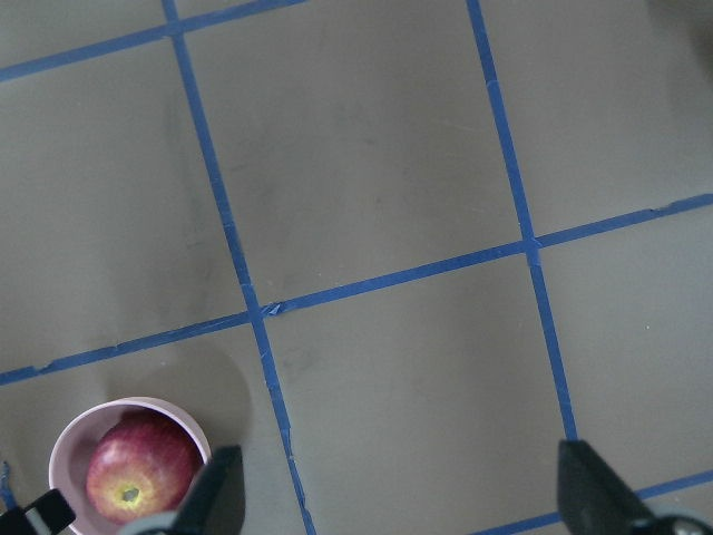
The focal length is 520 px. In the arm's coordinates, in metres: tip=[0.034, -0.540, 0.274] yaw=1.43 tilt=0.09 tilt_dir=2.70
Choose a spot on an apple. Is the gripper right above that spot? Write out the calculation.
Apple: pixel (145, 463)
Spot straight below the gripper: (367, 334)
Error right in the picture ≈ -0.161 m
Error up in the picture ≈ -0.079 m
Picture right, in the arm's axes = (cos(yaw), sin(yaw)) = (cos(1.43), sin(1.43)) = (0.140, 0.990)
Picture up, in the arm's axes = (-sin(yaw), cos(yaw)) = (-0.990, 0.140)
Move = error right × picture right + error up × picture up = -0.161 × (0.140, 0.990) + (-0.079) × (-0.990, 0.140) = (0.056, -0.170) m
Target = tip + move = (0.034, -0.540) + (0.056, -0.170) = (0.090, -0.710) m
Distance to move = √(0.056² + (-0.170)²) = 0.179 m
Lined up (within 0.02 m)? 0.179 ≥ 0.02, so no
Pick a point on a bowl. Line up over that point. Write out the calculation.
Bowl: pixel (72, 450)
Spot straight below the gripper: (367, 334)
Error right in the picture ≈ -0.229 m
Error up in the picture ≈ -0.080 m
Picture right, in the arm's axes = (cos(yaw), sin(yaw)) = (cos(1.43), sin(1.43)) = (0.140, 0.990)
Picture up, in the arm's axes = (-sin(yaw), cos(yaw)) = (-0.990, 0.140)
Move = error right × picture right + error up × picture up = -0.229 × (0.140, 0.990) + (-0.080) × (-0.990, 0.140) = (0.047, -0.238) m
Target = tip + move = (0.034, -0.540) + (0.047, -0.238) = (0.081, -0.778) m
Distance to move = √(0.047² + (-0.238)²) = 0.243 m
Lined up before moving (within 0.02 m)? 0.243 ≥ 0.02, so no
